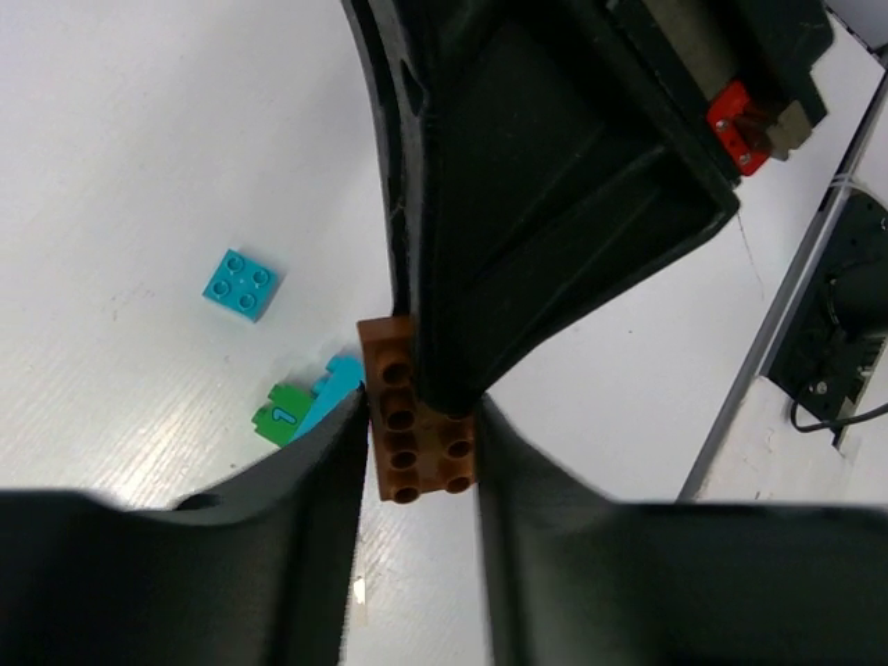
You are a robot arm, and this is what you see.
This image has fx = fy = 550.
Query: If I exchange the positions of the single teal lego near (239, 285) and the brown lego near (416, 444), which way does the brown lego near (416, 444) travel in this photo, left or right?
Result: Left
Query: Would a small pan to the left move the single teal lego near (239, 285) closer to the edge of the picture?
Result: No
